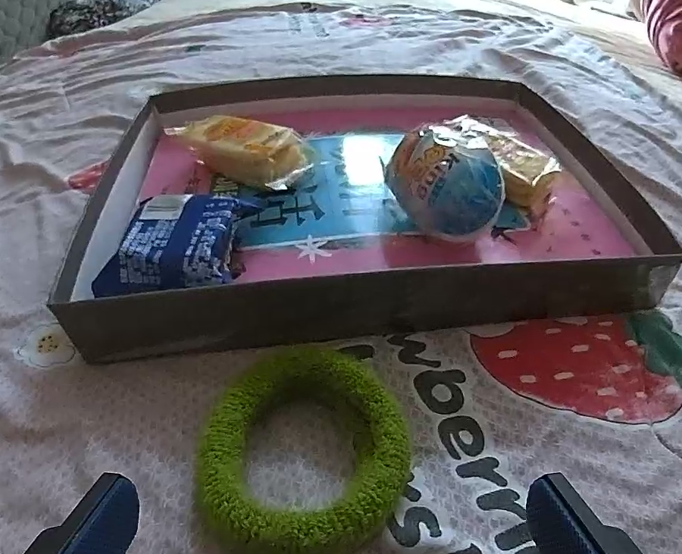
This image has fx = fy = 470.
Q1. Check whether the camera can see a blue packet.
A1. Yes

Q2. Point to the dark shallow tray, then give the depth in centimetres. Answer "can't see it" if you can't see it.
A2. column 367, row 305, 18 cm

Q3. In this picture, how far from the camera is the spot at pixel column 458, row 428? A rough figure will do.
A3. 16 cm

